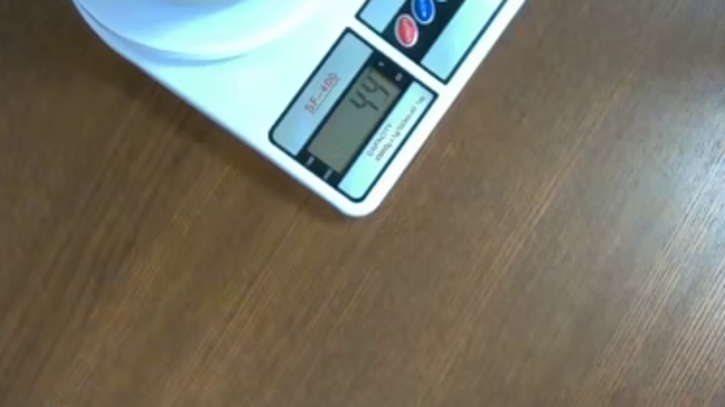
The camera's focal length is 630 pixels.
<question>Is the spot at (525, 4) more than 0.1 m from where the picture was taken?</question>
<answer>Yes</answer>
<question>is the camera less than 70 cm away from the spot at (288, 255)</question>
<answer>Yes</answer>
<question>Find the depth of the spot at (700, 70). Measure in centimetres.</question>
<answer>32.8 cm</answer>
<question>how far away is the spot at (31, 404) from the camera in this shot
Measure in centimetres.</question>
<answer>30.6 cm</answer>
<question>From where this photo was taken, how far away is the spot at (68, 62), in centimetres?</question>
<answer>33.5 cm</answer>
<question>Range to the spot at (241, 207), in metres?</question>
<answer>0.320 m</answer>
